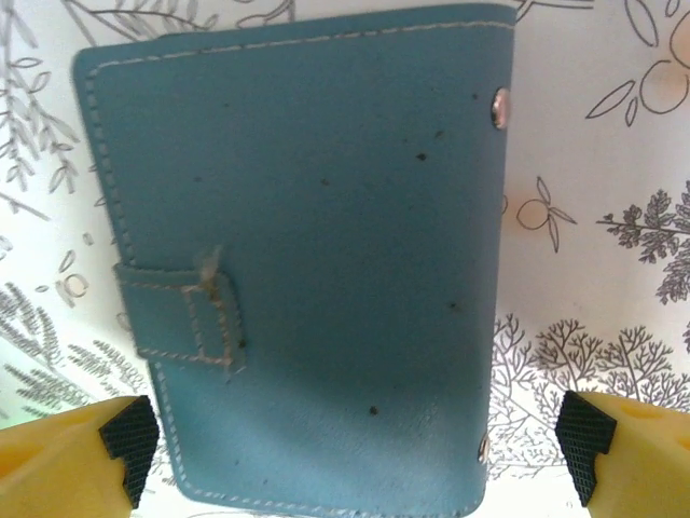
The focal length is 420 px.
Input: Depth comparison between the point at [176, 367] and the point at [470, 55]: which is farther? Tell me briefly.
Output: Looks like the point at [176, 367].
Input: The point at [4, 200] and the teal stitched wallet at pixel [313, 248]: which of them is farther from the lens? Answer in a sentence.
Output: The point at [4, 200] is farther.
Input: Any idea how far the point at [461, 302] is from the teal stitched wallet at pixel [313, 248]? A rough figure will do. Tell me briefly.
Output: Close to 3 cm.
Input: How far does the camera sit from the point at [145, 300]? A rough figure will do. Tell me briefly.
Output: 9 cm or so.
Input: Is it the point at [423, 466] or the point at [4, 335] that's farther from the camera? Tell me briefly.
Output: Looks like the point at [4, 335].
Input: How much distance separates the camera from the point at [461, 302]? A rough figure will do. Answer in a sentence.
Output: It's about 8 cm away.
